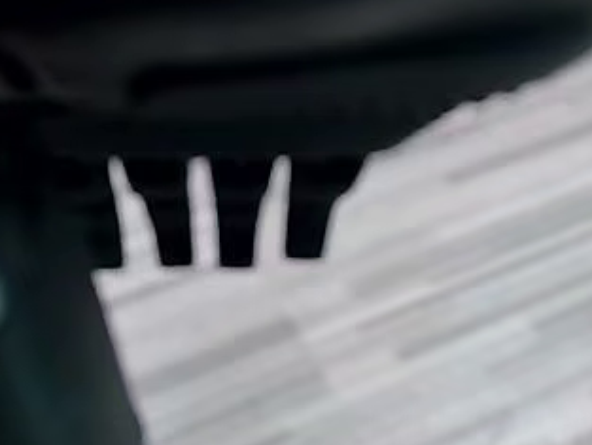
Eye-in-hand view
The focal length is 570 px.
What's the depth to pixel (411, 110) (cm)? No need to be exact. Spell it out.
seven centimetres
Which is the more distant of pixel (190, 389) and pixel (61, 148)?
pixel (190, 389)
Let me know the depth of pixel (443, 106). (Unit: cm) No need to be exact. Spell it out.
seven centimetres
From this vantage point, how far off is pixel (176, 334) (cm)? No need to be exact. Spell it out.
sixty-seven centimetres
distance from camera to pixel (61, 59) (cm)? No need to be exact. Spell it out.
five centimetres
